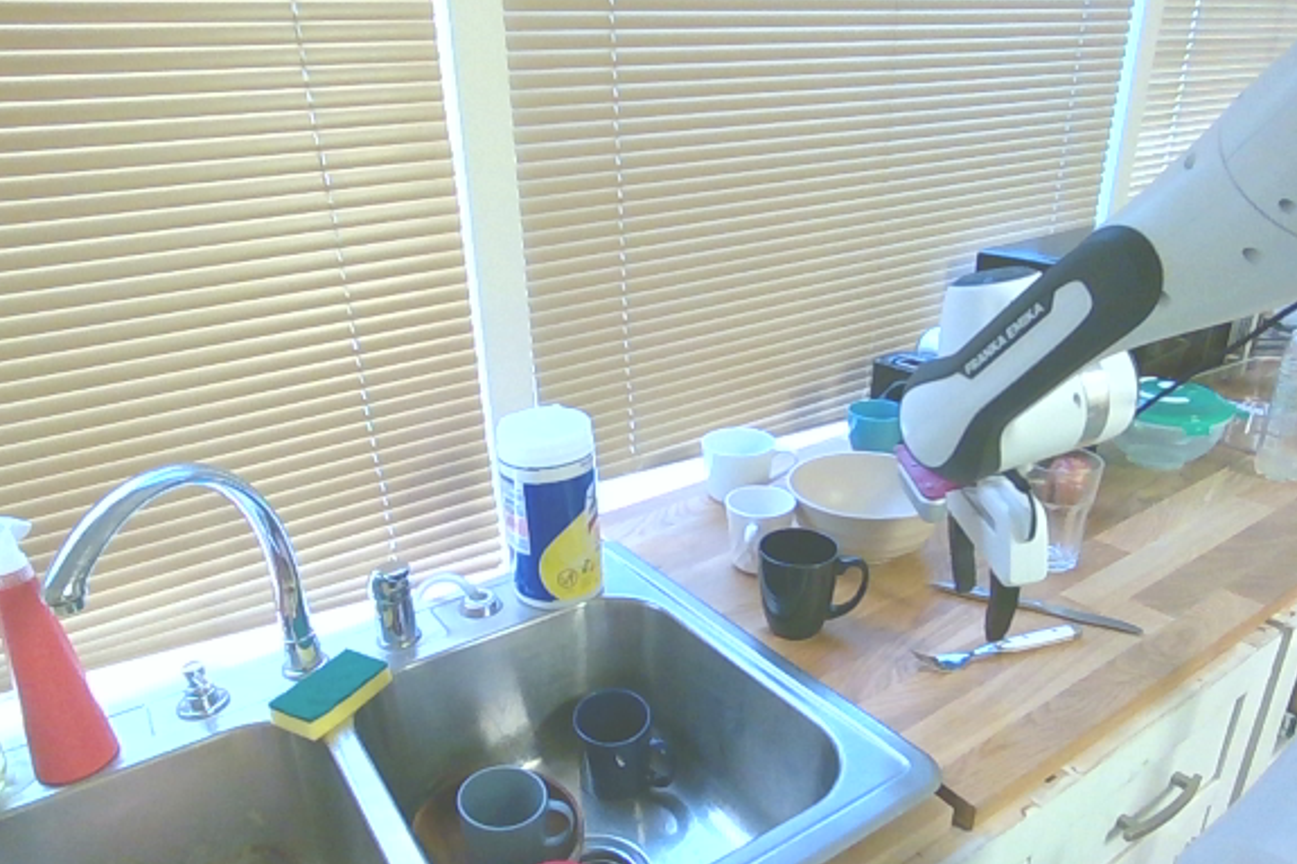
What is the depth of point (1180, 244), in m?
0.476
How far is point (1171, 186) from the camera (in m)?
0.481
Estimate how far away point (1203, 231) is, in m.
0.466
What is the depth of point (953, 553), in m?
0.914
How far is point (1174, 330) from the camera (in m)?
0.506
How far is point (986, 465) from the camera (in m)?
0.646
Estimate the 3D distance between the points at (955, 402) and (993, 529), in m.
0.200
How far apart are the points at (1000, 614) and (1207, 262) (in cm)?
44.0
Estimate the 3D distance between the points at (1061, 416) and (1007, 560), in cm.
15.8
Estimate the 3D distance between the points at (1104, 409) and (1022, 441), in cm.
6.7
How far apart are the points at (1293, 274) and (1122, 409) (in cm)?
20.9
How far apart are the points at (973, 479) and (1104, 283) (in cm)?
19.0
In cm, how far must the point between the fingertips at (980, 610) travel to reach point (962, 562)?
5.1
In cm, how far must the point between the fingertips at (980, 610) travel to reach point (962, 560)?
5.3
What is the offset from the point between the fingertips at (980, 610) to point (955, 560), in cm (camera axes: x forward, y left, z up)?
2.0, 1.7, 4.8
